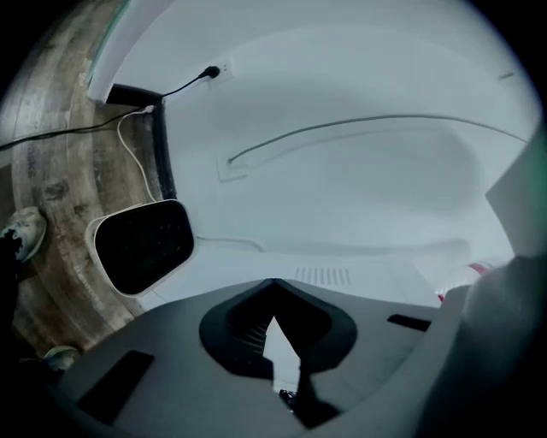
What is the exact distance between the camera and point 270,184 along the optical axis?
302mm

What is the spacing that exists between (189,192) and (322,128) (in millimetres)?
427

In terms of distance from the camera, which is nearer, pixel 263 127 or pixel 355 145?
pixel 355 145

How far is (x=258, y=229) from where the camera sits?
1.151 feet

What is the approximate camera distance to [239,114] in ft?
0.85

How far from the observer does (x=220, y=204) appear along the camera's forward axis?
0.36 m

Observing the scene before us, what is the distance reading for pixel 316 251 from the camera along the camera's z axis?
0.32 meters

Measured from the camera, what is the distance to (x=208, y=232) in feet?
1.35

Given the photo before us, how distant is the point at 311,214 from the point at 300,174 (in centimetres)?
9.7

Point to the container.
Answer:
(141, 245)

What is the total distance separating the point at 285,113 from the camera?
0.773ft

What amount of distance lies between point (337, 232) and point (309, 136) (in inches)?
8.96

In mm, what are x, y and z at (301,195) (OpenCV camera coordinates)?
(63, -51, 291)

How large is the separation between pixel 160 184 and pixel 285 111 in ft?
1.70

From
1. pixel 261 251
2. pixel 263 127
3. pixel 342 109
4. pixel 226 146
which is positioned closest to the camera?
pixel 342 109

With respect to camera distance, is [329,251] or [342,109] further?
[329,251]

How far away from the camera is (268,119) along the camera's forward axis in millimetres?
249

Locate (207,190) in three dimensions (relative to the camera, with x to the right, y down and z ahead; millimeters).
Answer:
(-201, -82, 359)
